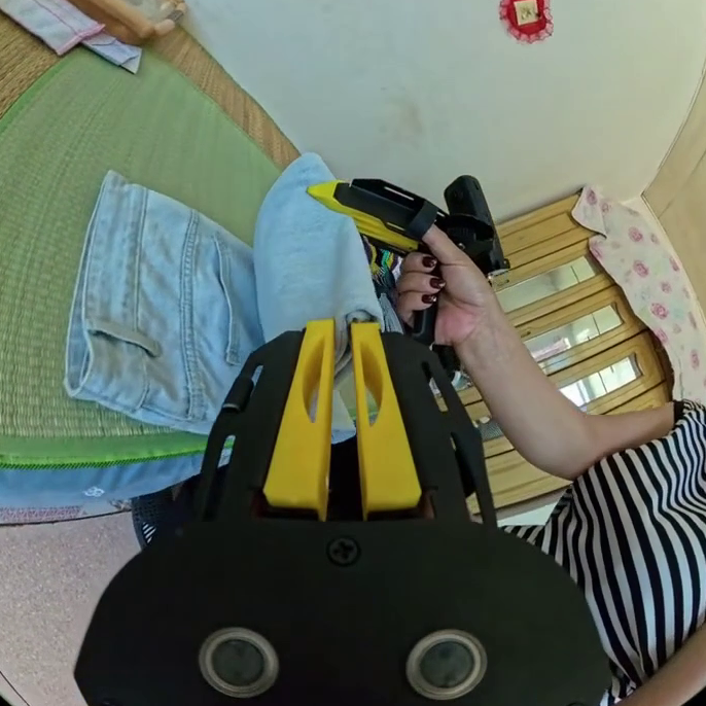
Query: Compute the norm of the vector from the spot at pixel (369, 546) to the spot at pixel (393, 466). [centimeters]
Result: 2.4 centimeters
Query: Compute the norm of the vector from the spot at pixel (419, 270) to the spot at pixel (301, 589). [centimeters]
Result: 24.6 centimeters
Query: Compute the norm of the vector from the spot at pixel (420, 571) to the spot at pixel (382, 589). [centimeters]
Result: 0.8 centimeters
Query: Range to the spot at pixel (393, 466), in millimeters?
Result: Roughly 71 millimeters.
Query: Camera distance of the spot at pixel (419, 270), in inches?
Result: 9.8 inches, roughly.
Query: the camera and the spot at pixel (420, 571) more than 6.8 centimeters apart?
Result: no
